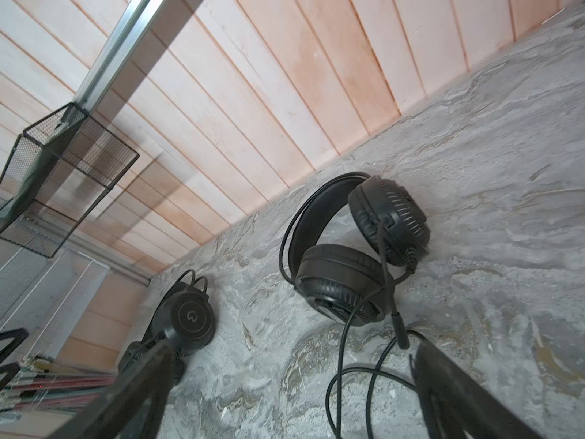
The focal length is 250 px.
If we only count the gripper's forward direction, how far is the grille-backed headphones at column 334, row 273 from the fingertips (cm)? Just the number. 11.9
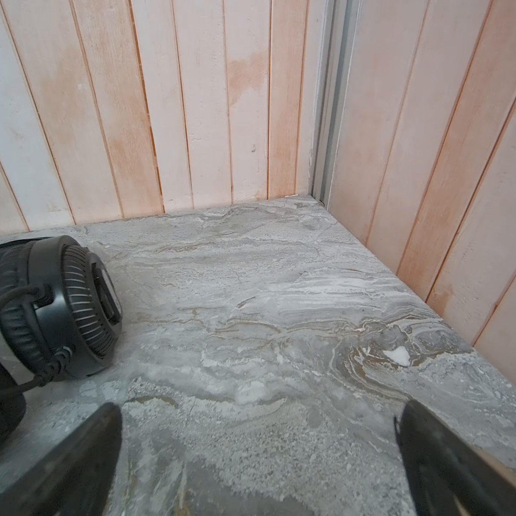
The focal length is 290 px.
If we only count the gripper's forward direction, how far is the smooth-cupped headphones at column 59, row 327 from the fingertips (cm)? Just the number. 7.7
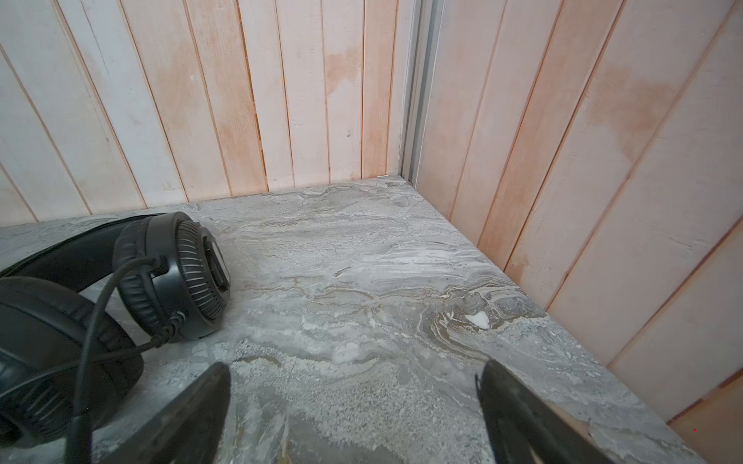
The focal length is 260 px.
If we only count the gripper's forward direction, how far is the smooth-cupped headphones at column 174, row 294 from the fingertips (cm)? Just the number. 7.7
